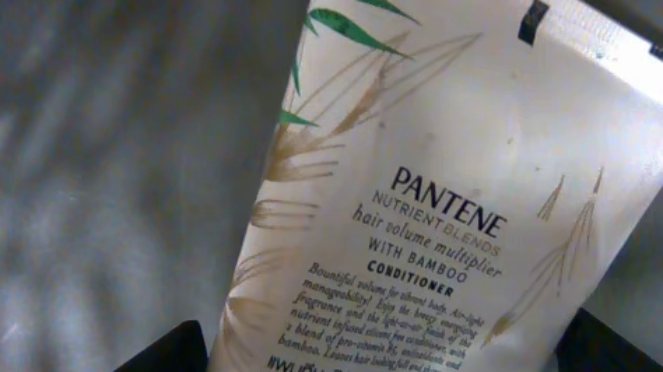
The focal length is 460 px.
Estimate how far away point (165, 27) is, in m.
0.097
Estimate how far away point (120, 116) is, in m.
0.103
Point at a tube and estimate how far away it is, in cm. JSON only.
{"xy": [491, 122], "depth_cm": 7.4}
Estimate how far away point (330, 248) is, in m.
0.073
